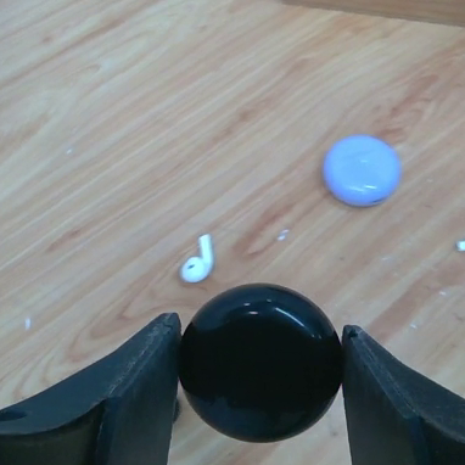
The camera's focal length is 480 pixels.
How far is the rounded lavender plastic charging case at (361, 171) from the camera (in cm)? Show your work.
Physical size ≈ 4.8 cm
Endpoints: (324, 171), (399, 171)
Apparent size = 399 - 324 = 75 px
Distance from the camera = focal length * physical size / apparent size = 480 * 4.8 / 75 = 30.7 cm
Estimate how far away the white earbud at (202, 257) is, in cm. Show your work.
Physical size ≈ 2.8 cm
Endpoints: (188, 282), (211, 244)
Apparent size = sqrt((211 - 188)^2 + (282 - 244)^2) = 44 px
Distance from the camera = focal length * physical size / apparent size = 480 * 2.8 / 44 = 30.5 cm
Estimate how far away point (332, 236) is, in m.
0.307
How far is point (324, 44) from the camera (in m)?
0.373
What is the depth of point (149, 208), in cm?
31.5
